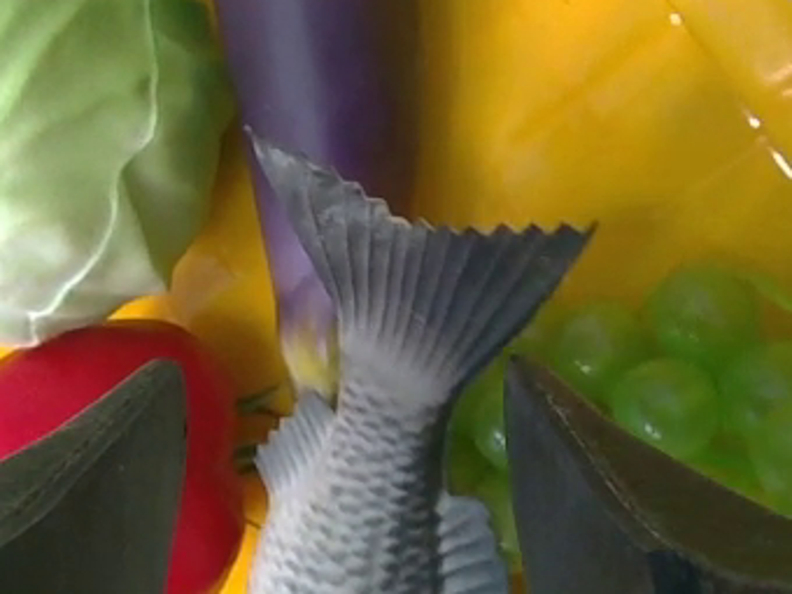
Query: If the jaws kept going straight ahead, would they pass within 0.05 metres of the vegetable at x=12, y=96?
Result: no
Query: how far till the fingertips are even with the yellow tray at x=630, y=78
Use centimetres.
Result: approximately 6.1 centimetres
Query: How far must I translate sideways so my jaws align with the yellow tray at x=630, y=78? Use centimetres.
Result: right 5.6 centimetres
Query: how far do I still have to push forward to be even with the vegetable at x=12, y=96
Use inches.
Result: approximately 2.1 inches
